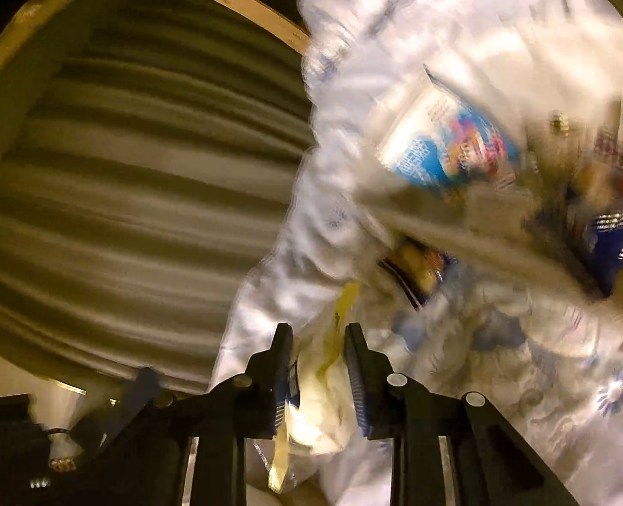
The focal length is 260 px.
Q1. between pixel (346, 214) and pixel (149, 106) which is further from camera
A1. pixel (149, 106)

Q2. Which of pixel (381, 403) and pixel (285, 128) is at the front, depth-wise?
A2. pixel (381, 403)

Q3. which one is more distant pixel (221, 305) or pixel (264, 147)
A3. pixel (264, 147)

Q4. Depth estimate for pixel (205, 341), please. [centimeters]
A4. 109.0 cm

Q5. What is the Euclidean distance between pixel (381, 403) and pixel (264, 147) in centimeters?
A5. 132.8 cm

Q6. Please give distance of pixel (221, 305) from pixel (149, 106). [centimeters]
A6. 102.8 cm

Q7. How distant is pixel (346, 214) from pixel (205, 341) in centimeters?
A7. 104.3 cm

